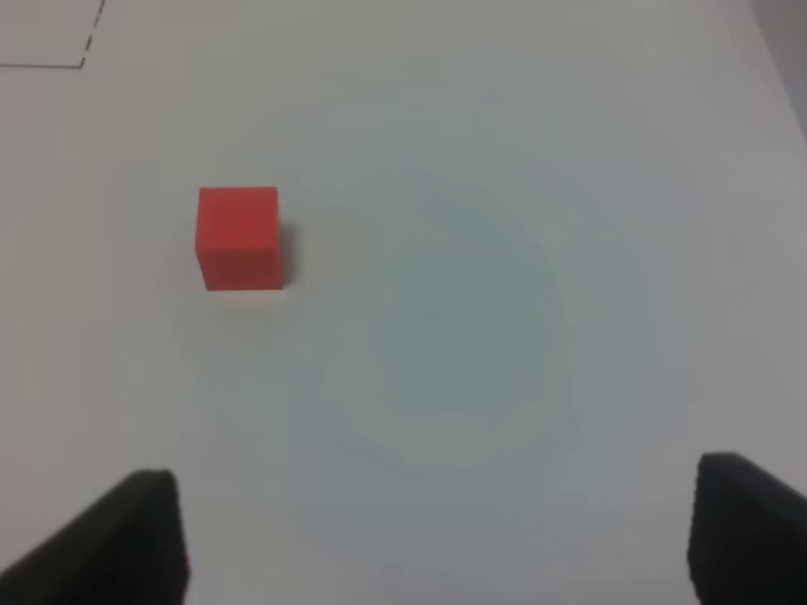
1. Before I do anything, I need to know how wide the red cube is. Give it in inches.
1.6 inches
